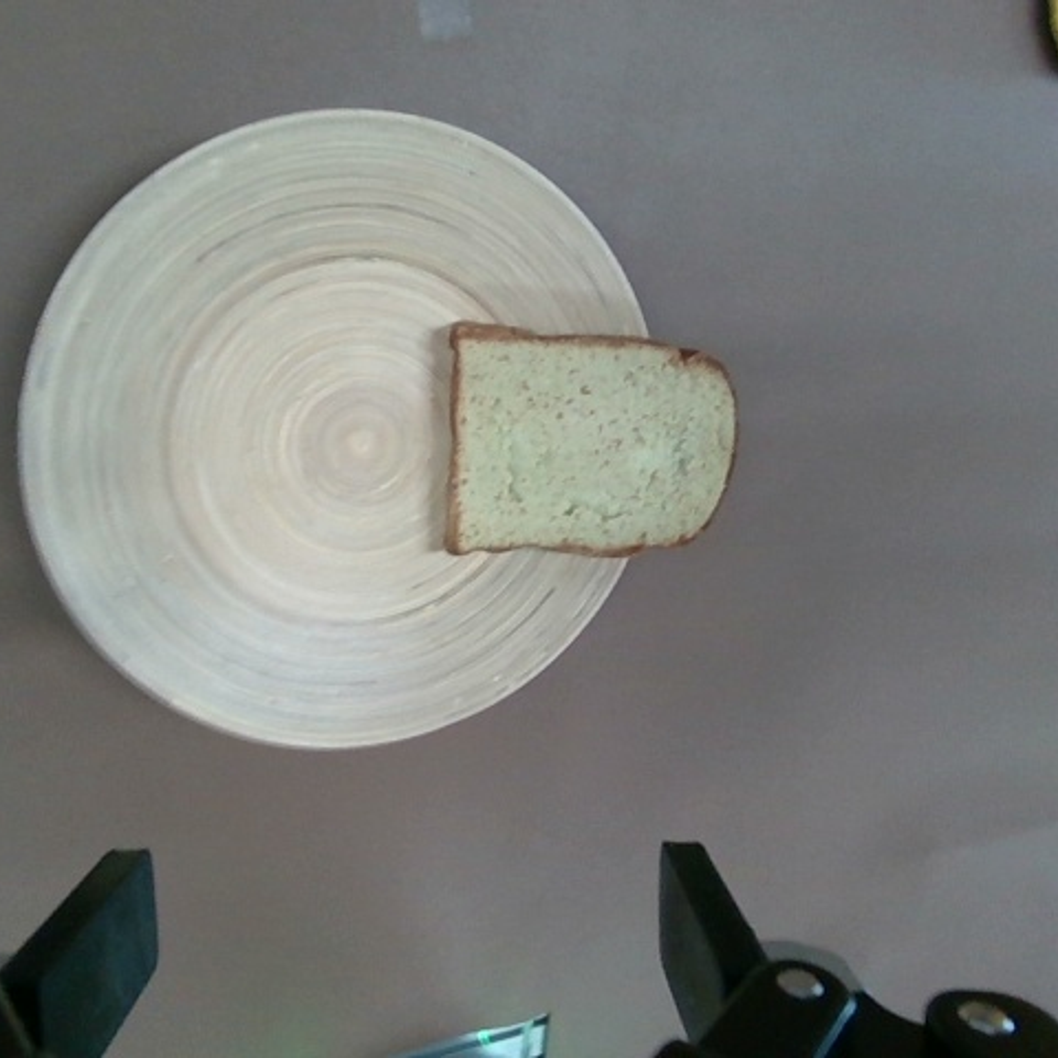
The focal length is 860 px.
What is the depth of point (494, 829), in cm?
55.1
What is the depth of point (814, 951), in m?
0.702
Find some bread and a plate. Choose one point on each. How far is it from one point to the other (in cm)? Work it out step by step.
Bread: pixel (594, 441), depth ~ 42.4 cm
Plate: pixel (234, 417), depth ~ 40.4 cm
Gap across the image ~ 17.3 cm
Depth gap = 42.4 - 40.4 = 2.0 cm
Total distance = sqrt(gap across the image**2 + depth gap**2) = sqrt(17.3**2 + 2.0**2) = 17.4 cm
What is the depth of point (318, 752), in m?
0.494
